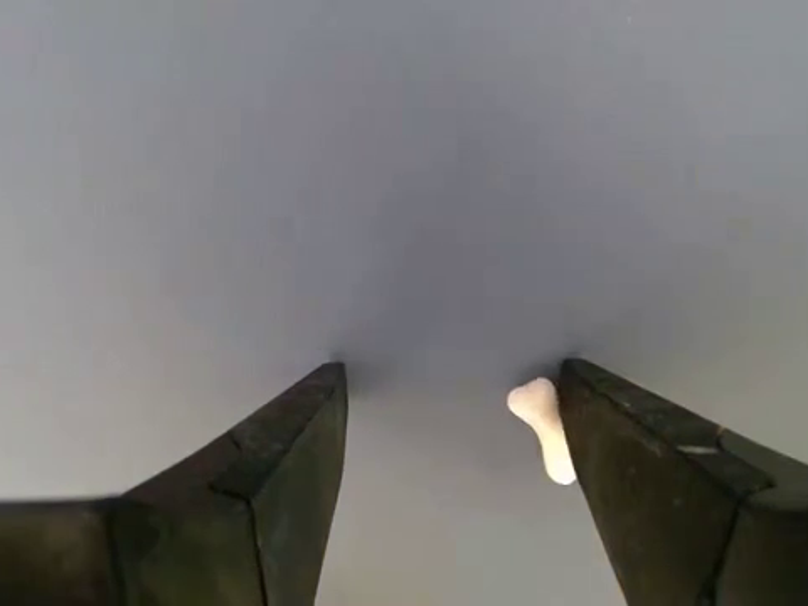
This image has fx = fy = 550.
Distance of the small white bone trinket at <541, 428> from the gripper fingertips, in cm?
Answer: 2.0
